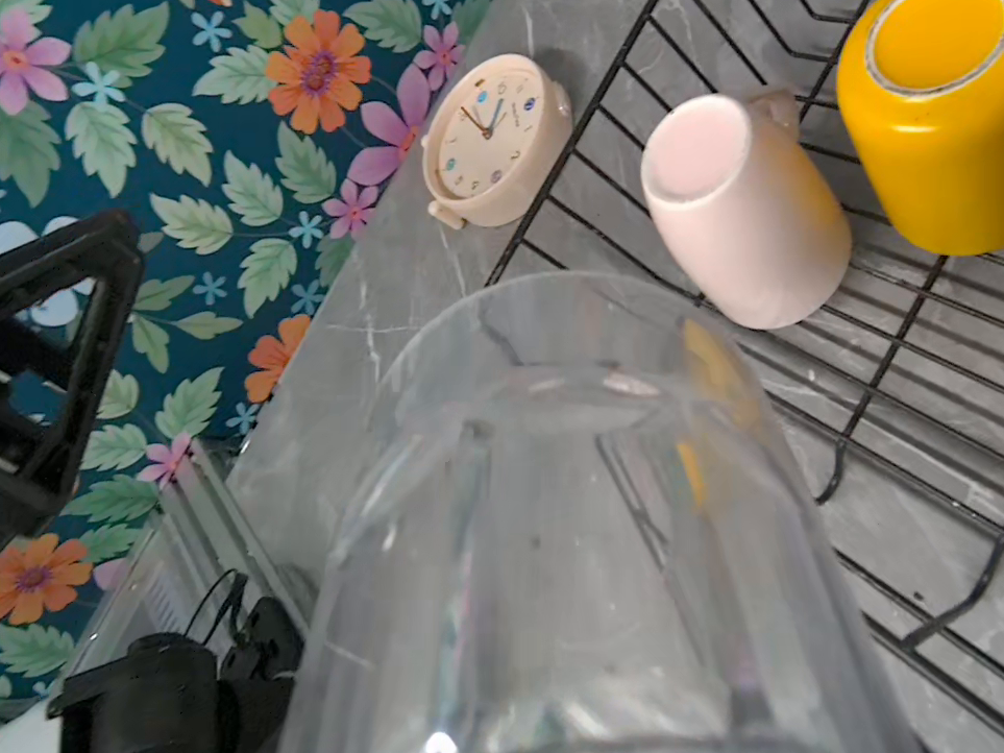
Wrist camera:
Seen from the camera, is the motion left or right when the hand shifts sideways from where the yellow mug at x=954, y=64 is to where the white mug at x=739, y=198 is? left
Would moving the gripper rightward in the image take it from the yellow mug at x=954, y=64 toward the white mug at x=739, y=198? no
